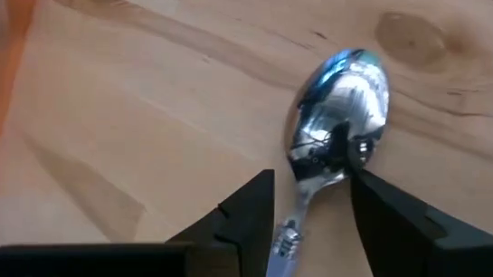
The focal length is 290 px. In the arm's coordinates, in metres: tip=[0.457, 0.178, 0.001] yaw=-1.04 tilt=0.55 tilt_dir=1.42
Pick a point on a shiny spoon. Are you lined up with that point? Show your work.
Shiny spoon: at (343, 113)
Spot straight below the gripper: (317, 180)
Gap right in the picture ~ 0.011 m
Gap up in the picture ~ 0.024 m
Picture right, in the arm's axes = (cos(yaw), sin(yaw)) = (cos(-1.04), sin(-1.04)) = (0.506, -0.862)
Picture up, in the arm's axes = (-sin(yaw), cos(yaw)) = (0.862, 0.506)
Move = gap right * picture right + gap up * picture up = 0.011 * (0.506, -0.862) + 0.024 * (0.862, 0.506) = (0.026, 0.003) m
Target = tip + move = (0.457, 0.178) + (0.026, 0.003) = (0.483, 0.181) m
Distance to move = sqrt(0.026**2 + 0.003**2) = 0.026 m
Lined up (within 0.02 m)? 0.026 >= 0.02, so no
